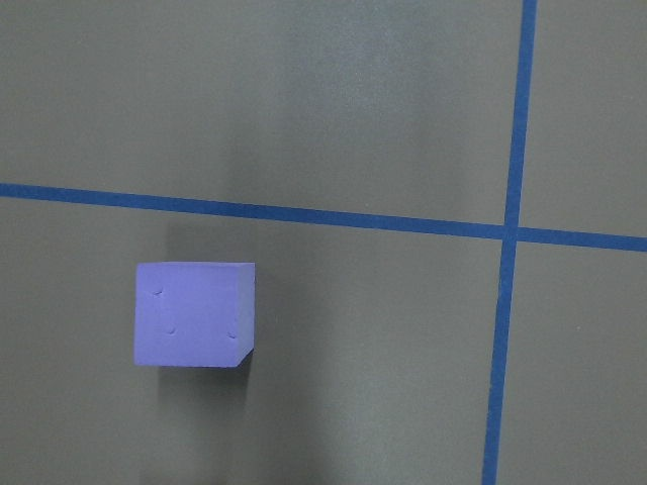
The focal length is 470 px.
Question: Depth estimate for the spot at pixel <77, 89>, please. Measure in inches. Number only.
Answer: 13.5

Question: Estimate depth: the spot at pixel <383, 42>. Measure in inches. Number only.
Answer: 13.4

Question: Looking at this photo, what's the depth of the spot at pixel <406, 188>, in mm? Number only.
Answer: 338

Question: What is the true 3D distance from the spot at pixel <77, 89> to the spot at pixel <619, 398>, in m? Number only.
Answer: 0.454

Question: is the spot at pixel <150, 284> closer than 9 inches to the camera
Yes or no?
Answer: no

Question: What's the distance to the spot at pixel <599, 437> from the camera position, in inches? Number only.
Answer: 13.1

